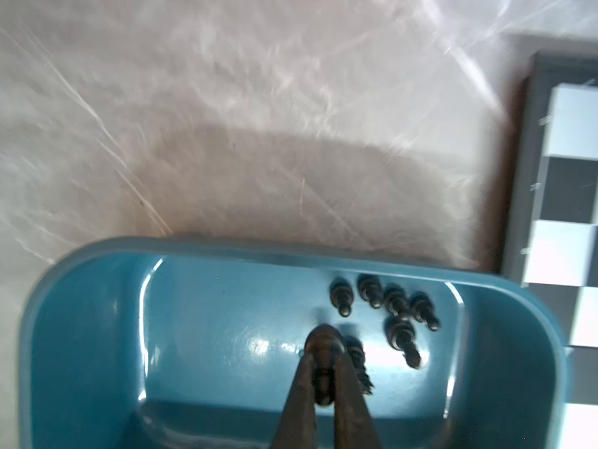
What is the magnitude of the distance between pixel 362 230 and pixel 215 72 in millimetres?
130

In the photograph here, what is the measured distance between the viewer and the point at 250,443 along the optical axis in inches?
8.22

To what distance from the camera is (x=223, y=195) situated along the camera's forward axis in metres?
0.187

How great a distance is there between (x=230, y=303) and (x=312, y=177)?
0.094 m

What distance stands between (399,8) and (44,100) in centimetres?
22.2

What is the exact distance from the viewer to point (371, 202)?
18.0 centimetres

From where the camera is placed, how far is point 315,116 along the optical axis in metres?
0.174

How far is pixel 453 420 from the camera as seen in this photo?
0.634ft

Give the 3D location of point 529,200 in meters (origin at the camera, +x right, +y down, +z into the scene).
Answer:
(0.135, -0.013, 0.152)

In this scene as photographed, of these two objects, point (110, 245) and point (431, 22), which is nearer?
point (110, 245)

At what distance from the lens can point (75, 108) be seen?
0.605ft

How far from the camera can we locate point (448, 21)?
15.9cm

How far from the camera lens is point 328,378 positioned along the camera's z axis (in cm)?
8.9

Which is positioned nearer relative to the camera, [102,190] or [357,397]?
[357,397]

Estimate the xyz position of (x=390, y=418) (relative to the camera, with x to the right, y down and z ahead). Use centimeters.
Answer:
(6.5, 12.6, 20.0)

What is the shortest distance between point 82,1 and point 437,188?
24.0cm

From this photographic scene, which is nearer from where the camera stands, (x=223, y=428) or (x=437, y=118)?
(x=437, y=118)
